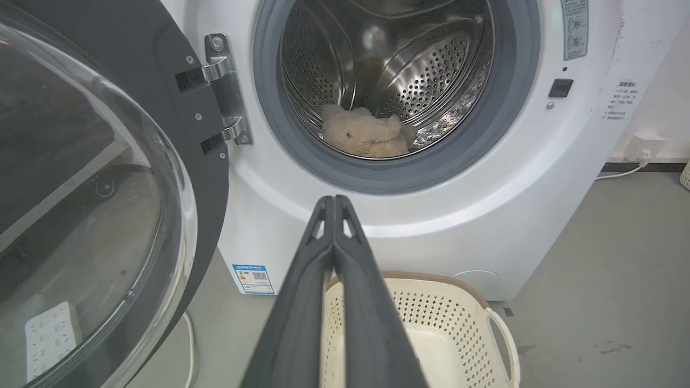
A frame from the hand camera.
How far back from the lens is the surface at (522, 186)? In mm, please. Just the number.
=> 377
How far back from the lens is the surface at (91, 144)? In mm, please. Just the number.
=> 206
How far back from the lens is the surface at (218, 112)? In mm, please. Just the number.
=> 306
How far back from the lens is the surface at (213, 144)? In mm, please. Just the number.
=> 318
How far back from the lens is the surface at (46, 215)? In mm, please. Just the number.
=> 215
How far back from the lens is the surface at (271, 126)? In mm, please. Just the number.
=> 361
